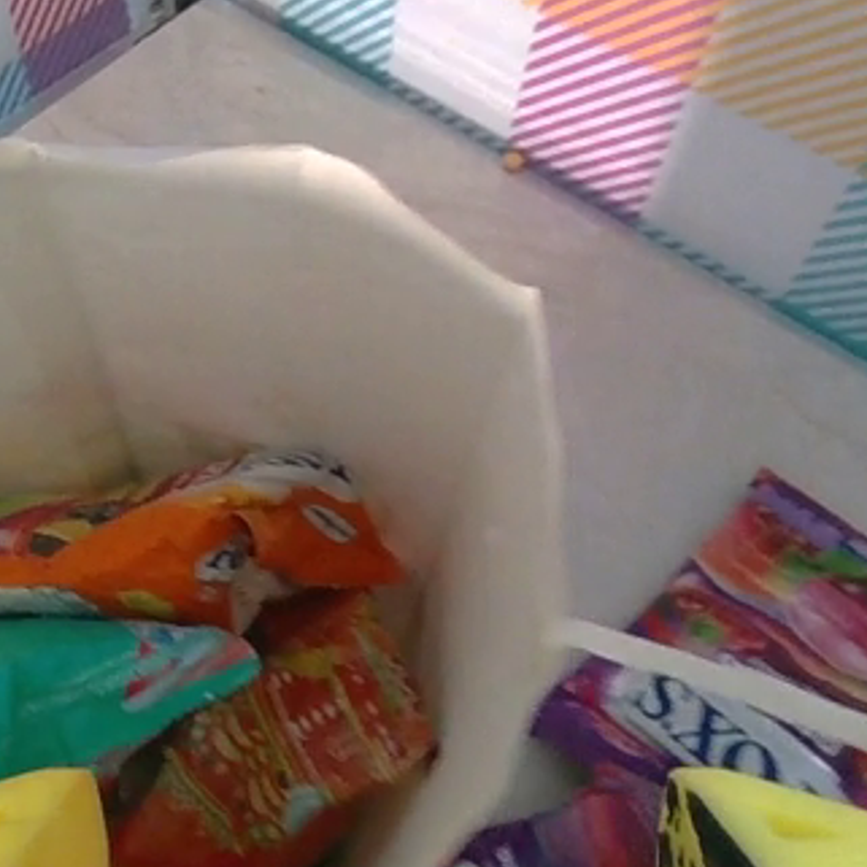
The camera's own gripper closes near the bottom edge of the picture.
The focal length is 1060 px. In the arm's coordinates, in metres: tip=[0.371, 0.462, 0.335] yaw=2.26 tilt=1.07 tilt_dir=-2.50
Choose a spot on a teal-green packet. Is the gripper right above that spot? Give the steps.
Teal-green packet: at (28, 692)
Going straight down, the gripper lands: below the image
Offset right in the image ≈ -0.068 m
Offset up in the image ≈ 0.062 m
Image right, in the arm's axes = (cos(yaw), sin(yaw)) = (cos(2.26), sin(2.26)) = (-0.636, 0.772)
Image up, in the arm's axes = (-sin(yaw), cos(yaw)) = (-0.772, -0.636)
Move = offset right × image right + offset up × image up = -0.068 × (-0.636, 0.772) + 0.062 × (-0.772, -0.636) = (-0.005, -0.092) m
New position = tip + move = (0.371, 0.462) + (-0.005, -0.092) = (0.366, 0.370) m
Distance to move = √((-0.005)² + (-0.092)²) = 0.092 m
Lined up (within 0.02 m)? 0.092 ≥ 0.02, so no
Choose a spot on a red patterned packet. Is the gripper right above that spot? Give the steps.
Red patterned packet: at (284, 760)
Going straight down, the gripper lands: below the image
Offset right in the image ≈ -0.010 m
Offset up in the image ≈ 0.055 m
Image right, in the arm's axes = (cos(yaw), sin(yaw)) = (cos(2.26), sin(2.26)) = (-0.636, 0.772)
Image up, in the arm's axes = (-sin(yaw), cos(yaw)) = (-0.772, -0.636)
Move = offset right × image right + offset up × image up = -0.010 × (-0.636, 0.772) + 0.055 × (-0.772, -0.636) = (-0.036, -0.043) m
New position = tip + move = (0.371, 0.462) + (-0.036, -0.043) = (0.335, 0.419) m
Distance to move = √((-0.036)² + (-0.043)²) = 0.056 m
Lined up (within 0.02 m)? 0.056 ≥ 0.02, so no
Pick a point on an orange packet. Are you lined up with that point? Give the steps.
Orange packet: at (136, 544)
Going straight down, the gripper lands: below the image
Offset right in the image ≈ -0.046 m
Offset up in the image ≈ 0.095 m
Image right, in the arm's axes = (cos(yaw), sin(yaw)) = (cos(2.26), sin(2.26)) = (-0.636, 0.772)
Image up, in the arm's axes = (-sin(yaw), cos(yaw)) = (-0.772, -0.636)
Move = offset right × image right + offset up × image up = -0.046 × (-0.636, 0.772) + 0.095 × (-0.772, -0.636) = (-0.044, -0.096) m
New position = tip + move = (0.371, 0.462) + (-0.044, -0.096) = (0.327, 0.366) m
Distance to move = √((-0.044)² + (-0.096)²) = 0.106 m
Lined up (within 0.02 m)? 0.106 ≥ 0.02, so no
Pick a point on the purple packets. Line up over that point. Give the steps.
Purple packets: at (811, 638)
Going straight down, the gripper lands: below the image
Offset right in the image ≈ 0.192 m
Offset up in the image ≈ 0.144 m
Image right, in the arm's axes = (cos(yaw), sin(yaw)) = (cos(2.26), sin(2.26)) = (-0.636, 0.772)
Image up, in the arm's axes = (-sin(yaw), cos(yaw)) = (-0.772, -0.636)
Move = offset right × image right + offset up × image up = 0.192 × (-0.636, 0.772) + 0.144 × (-0.772, -0.636) = (-0.233, 0.057) m
New position = tip + move = (0.371, 0.462) + (-0.233, 0.057) = (0.138, 0.519) m
Distance to move = √((-0.233)² + 0.057²) = 0.240 m
Already lined up (within 0.02 m)? 0.240 ≥ 0.02, so no
